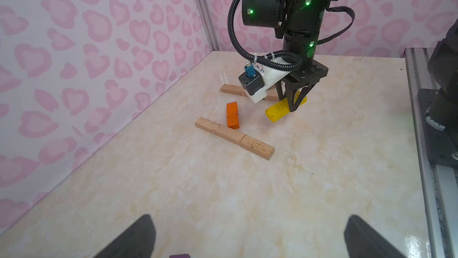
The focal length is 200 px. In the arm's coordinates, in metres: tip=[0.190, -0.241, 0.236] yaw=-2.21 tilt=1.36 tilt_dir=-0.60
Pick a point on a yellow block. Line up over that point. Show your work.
Yellow block: at (277, 111)
Spot straight below the gripper: below the image
Offset right in the image ~ 0.031 m
Offset up in the image ~ 0.286 m
Image right, in the arm's axes = (cos(yaw), sin(yaw)) = (cos(-2.21), sin(-2.21)) = (-0.597, -0.803)
Image up, in the arm's axes = (-sin(yaw), cos(yaw)) = (0.803, -0.597)
Move = offset right * image right + offset up * image up = 0.031 * (-0.597, -0.803) + 0.286 * (0.803, -0.597) = (0.211, -0.196) m
New position = tip + move = (0.190, -0.241) + (0.211, -0.196) = (0.401, -0.437) m
Distance to move = sqrt(0.211**2 + (-0.196)**2) = 0.288 m
Lined up before moving (within 0.02 m)? 0.288 >= 0.02, so no
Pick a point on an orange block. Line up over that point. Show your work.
Orange block: at (233, 123)
Spot straight below the gripper: below the image
Offset right in the image ~ -0.081 m
Offset up in the image ~ 0.321 m
Image right, in the arm's axes = (cos(yaw), sin(yaw)) = (cos(-2.21), sin(-2.21)) = (-0.597, -0.803)
Image up, in the arm's axes = (-sin(yaw), cos(yaw)) = (0.803, -0.597)
Move = offset right * image right + offset up * image up = -0.081 * (-0.597, -0.803) + 0.321 * (0.803, -0.597) = (0.306, -0.127) m
New position = tip + move = (0.190, -0.241) + (0.306, -0.127) = (0.496, -0.368) m
Distance to move = sqrt(0.306**2 + (-0.127)**2) = 0.331 m
Lined up before moving (within 0.02 m)? 0.331 >= 0.02, so no
